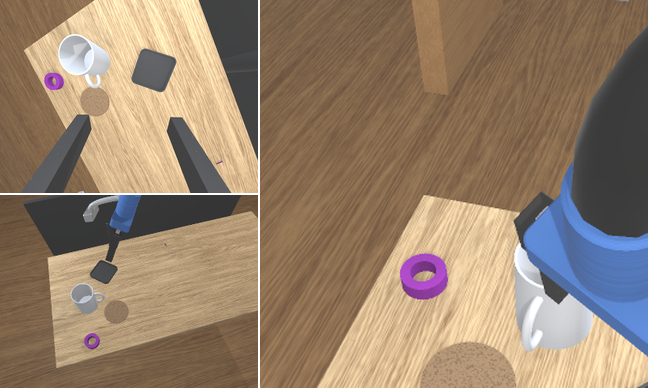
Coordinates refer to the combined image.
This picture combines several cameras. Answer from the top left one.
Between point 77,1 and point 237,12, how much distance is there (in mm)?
1277

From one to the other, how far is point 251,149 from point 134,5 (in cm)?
52.3

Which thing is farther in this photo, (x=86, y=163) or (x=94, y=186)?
(x=94, y=186)

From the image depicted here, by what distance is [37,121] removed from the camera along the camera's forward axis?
1369 mm

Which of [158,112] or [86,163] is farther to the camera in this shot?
[86,163]

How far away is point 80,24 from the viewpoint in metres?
0.327

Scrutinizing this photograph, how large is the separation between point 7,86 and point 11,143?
80.7 cm

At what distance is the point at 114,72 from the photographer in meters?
0.335

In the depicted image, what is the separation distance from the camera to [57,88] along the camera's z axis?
357mm

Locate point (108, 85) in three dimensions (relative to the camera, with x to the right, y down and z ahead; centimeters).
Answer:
(-6.5, -3.6, 34.5)

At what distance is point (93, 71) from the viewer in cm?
26.7

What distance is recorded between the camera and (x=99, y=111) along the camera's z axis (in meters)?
0.361

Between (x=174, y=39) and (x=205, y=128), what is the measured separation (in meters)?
0.271

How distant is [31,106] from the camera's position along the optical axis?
52.92 inches

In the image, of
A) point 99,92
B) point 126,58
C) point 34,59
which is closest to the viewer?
point 126,58

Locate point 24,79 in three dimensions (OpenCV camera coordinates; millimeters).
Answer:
(-1256, -201, 1293)

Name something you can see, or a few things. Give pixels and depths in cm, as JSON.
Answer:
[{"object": "tray", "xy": [153, 70], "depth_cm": 31.2}, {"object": "mug", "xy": [82, 57], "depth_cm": 32.6}, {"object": "coaster", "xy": [95, 101], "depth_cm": 35.8}]

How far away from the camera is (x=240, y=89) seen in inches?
17.34
